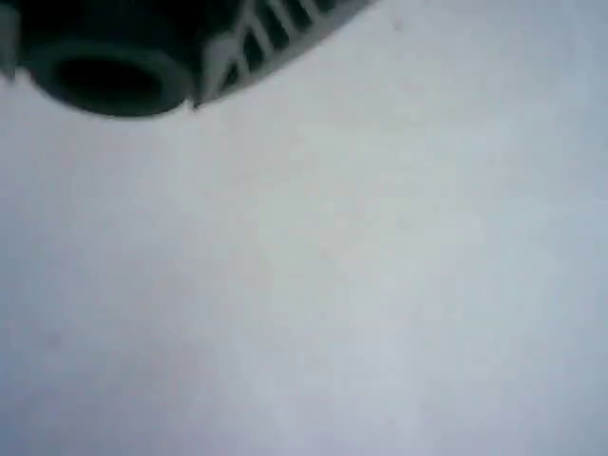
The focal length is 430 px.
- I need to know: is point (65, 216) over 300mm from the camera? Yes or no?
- no
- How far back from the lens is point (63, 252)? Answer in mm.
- Point (63, 252) sits about 177mm away.
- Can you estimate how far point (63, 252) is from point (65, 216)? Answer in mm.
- Just about 15mm.
